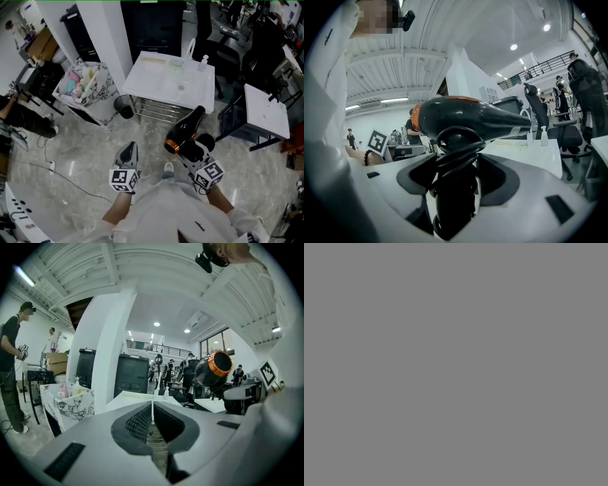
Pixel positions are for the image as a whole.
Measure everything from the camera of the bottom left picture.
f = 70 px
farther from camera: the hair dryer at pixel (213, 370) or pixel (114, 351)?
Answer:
pixel (114, 351)
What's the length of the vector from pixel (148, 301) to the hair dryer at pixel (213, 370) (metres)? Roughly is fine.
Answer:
approx. 5.56 metres
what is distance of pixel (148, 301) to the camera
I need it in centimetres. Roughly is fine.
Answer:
approx. 381 centimetres
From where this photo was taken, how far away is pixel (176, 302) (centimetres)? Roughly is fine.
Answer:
approx. 362 centimetres
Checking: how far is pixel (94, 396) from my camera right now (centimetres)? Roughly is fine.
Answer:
approx. 68 centimetres
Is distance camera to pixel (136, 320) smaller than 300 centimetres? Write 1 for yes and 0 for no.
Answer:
0
